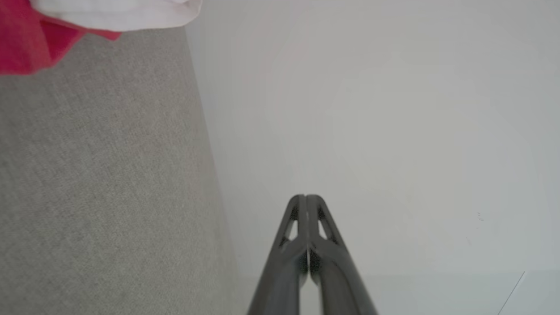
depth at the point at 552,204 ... 56cm.
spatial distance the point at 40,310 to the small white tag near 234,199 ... Not visible.
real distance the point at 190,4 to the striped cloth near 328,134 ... Can't see any striped cloth.
